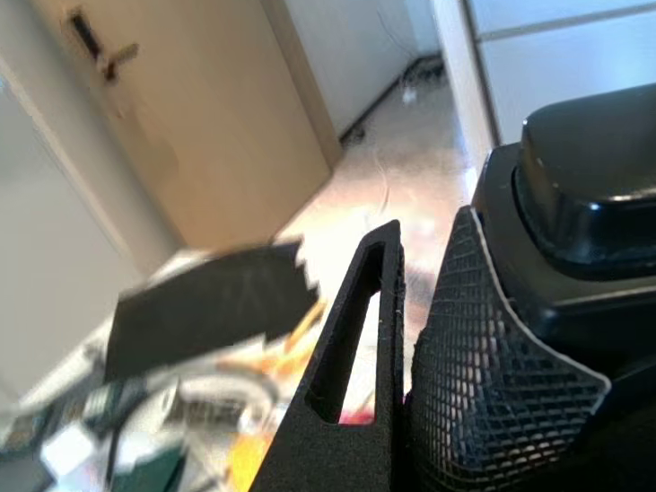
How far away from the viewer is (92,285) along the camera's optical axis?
1.998 metres

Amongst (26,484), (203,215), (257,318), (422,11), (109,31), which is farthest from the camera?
(422,11)

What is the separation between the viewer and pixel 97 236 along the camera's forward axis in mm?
2006

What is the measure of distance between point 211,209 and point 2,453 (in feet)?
6.197

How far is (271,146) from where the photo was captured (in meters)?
2.836

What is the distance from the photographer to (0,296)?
176.9 centimetres

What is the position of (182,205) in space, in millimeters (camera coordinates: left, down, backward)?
(576, -160, -2449)

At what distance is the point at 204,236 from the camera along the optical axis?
2.536 m

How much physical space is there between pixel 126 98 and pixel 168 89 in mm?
193

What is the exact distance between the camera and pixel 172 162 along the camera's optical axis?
94.79 inches

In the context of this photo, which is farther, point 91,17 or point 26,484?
point 91,17

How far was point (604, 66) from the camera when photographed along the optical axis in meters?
1.585

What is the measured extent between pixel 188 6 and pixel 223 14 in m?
0.187

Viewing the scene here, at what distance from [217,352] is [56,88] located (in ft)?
5.671

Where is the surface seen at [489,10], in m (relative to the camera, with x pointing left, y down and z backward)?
(-0.470, -0.683, -1.662)

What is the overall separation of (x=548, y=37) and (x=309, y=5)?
192.6cm

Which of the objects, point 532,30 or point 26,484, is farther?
point 532,30

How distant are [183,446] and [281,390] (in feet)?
0.373

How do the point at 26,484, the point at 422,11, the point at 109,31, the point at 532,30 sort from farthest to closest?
the point at 422,11 > the point at 109,31 > the point at 532,30 > the point at 26,484

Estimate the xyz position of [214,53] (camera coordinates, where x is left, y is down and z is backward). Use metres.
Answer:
(0.465, -0.801, -2.544)

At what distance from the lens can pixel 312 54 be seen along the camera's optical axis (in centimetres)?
328.3

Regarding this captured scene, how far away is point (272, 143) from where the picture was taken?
111.65 inches

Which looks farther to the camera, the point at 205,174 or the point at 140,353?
the point at 205,174
